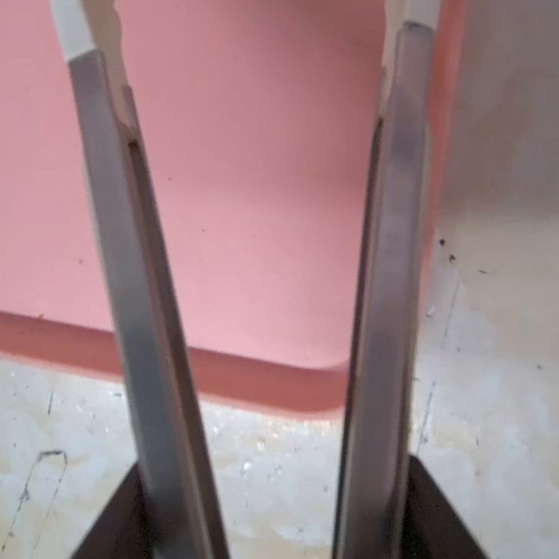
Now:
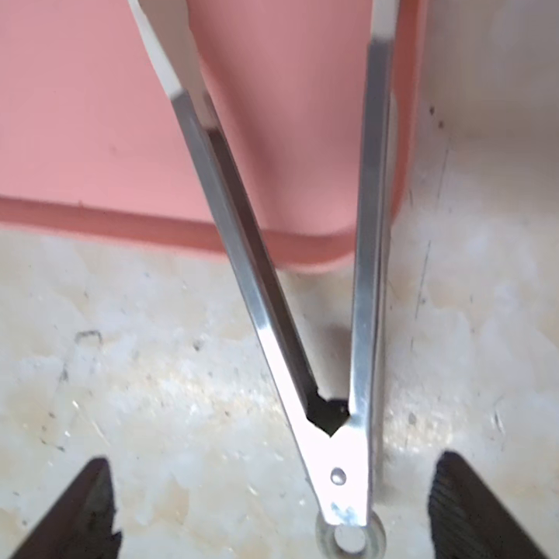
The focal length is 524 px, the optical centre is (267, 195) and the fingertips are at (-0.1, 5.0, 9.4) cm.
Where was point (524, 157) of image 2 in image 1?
[541, 300]
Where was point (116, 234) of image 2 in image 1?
[76, 361]
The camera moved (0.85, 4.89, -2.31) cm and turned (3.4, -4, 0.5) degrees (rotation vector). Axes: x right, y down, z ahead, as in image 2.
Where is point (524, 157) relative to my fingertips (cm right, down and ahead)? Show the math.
Match in image 1: (541, 300)
Lens distortion: small
With the camera's turn undone = (541, 300) rotated by (-3.4, 4, -0.5) degrees = (595, 335)
Parallax in y = 335 − 157 = 178 px
Pixels from centre = 335 − 195 = 140 px
Depth = (focal length × move down − pixels from centre × move ahead) / parallax = (524 × 4.89 − 140 × (-2.31)) / 178 = (2562.36 − (-323.4)) / 178 = 2885.76 / 178 = 16.2 cm
Right of the camera = (x − centre x) × depth / focal length = (524 − 267) × 16.2 / 524 = 7.9 cm
Down from the camera = (y − centre y) × depth / focal length = (157 − 195) × 16.2 / 524 = -1.2 cm
Offset = (right, down, depth) − fingertips = (7.9, -1.2, 16.2) − (-0.1, 5.0, 9.4) = (8.0, -6.2, 6.8) cm
Between the fingers? no
